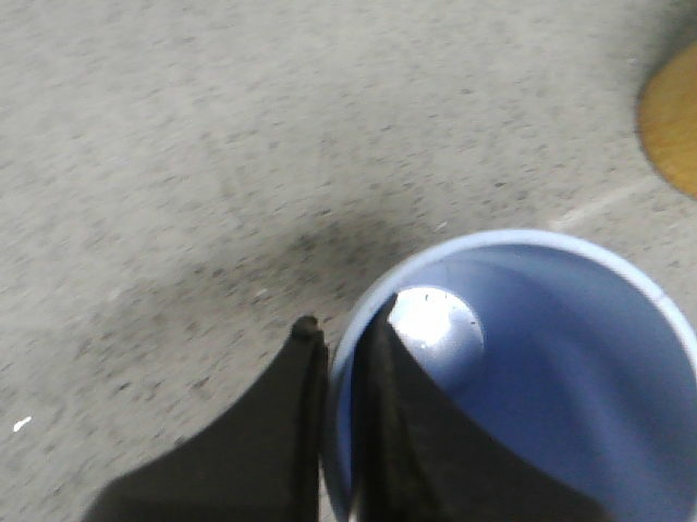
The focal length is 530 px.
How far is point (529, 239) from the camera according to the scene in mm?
119

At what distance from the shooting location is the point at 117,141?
25.4cm

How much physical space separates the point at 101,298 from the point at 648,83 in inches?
11.21

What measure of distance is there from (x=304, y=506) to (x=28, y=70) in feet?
0.88

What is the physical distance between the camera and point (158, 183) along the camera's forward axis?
251 mm

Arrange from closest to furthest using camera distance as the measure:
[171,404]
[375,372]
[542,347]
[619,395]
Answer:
1. [375,372]
2. [619,395]
3. [542,347]
4. [171,404]

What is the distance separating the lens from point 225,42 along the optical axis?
0.878 ft

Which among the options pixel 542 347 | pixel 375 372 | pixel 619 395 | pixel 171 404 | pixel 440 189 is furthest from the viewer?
pixel 440 189

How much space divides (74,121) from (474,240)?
0.712 ft

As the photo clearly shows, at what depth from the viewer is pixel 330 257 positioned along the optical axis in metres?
0.25

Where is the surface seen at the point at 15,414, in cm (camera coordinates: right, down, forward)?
(-14.2, 7.6, 22.8)

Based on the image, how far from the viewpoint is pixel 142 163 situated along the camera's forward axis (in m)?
0.25

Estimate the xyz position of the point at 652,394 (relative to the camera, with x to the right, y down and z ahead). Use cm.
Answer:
(7.1, 3.7, 12.5)

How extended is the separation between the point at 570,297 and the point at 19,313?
225 mm

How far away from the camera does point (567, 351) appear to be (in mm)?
150

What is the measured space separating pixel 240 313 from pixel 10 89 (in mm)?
154

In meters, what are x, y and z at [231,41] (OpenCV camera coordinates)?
(-0.059, -0.097, 0.268)

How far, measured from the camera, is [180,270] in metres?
0.24

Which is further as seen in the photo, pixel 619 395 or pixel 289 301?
pixel 289 301

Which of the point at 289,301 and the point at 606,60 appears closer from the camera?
the point at 289,301

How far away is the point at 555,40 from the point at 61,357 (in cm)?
28.2

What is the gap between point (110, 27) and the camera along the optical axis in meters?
0.27

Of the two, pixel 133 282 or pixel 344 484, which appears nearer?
pixel 344 484
